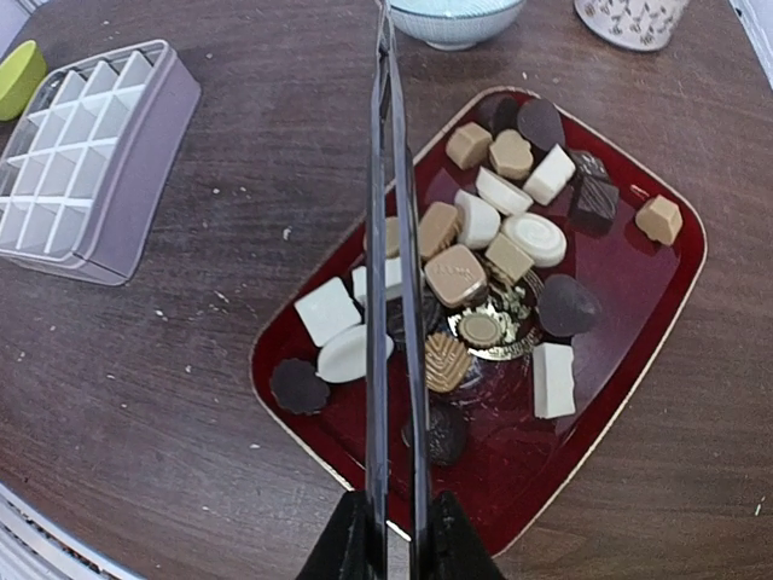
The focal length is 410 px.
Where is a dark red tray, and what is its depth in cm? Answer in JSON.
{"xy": [519, 459], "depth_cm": 19.1}
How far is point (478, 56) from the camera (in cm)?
26.3
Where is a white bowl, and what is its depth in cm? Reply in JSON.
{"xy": [452, 24], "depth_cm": 20.9}
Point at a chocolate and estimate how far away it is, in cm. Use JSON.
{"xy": [302, 393], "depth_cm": 19.4}
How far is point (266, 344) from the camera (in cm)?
20.7
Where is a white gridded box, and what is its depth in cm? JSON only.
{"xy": [92, 148], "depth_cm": 22.7}
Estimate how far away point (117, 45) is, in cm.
33.6
